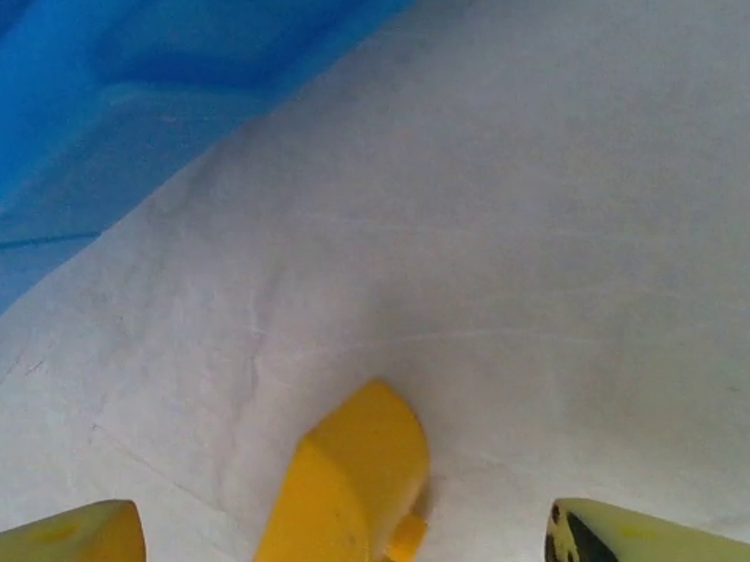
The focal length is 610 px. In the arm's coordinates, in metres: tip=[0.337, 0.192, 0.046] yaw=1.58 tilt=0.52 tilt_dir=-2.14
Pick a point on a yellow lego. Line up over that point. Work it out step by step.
Yellow lego: at (338, 525)
Going straight down, the gripper lands at: (350, 523)
Offset right in the image ≈ -0.002 m
Offset up in the image ≈ -0.001 m
Image right, in the arm's axes = (cos(yaw), sin(yaw)) = (cos(1.58), sin(1.58)) = (-0.009, 1.000)
Image up, in the arm's axes = (-sin(yaw), cos(yaw)) = (-1.000, -0.009)
Move = offset right × image right + offset up × image up = -0.002 × (-0.009, 1.000) + (-0.001) × (-1.000, -0.009) = (0.001, -0.002) m
New position = tip + move = (0.337, 0.192) + (0.001, -0.002) = (0.338, 0.190) m
Distance to move = √(0.001² + (-0.002)²) = 0.002 m
Lined up before the move (within 0.02 m)? 0.002 < 0.02, so yes
